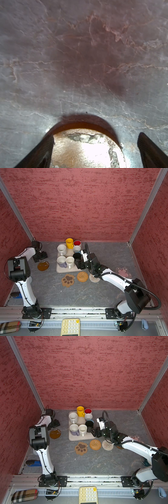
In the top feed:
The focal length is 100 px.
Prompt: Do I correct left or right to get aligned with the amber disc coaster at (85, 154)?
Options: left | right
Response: left

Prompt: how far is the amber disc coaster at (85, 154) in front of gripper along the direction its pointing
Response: 0.2 inches.

